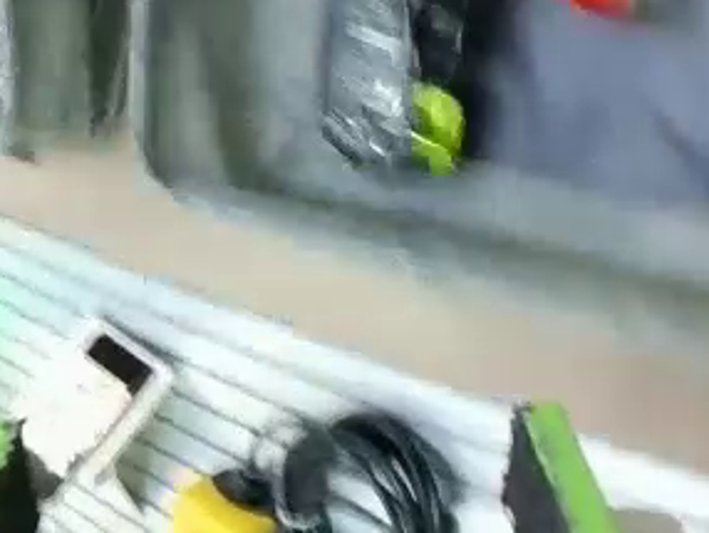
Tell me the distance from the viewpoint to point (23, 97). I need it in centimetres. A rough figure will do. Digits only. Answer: 44
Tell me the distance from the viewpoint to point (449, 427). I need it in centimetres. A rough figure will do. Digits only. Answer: 58
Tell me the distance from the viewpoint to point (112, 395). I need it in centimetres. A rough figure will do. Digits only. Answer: 72
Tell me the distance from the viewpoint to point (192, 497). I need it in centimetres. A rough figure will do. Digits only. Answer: 66
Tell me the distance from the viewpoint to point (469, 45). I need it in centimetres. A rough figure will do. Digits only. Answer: 37
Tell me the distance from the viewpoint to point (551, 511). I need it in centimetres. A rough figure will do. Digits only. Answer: 12
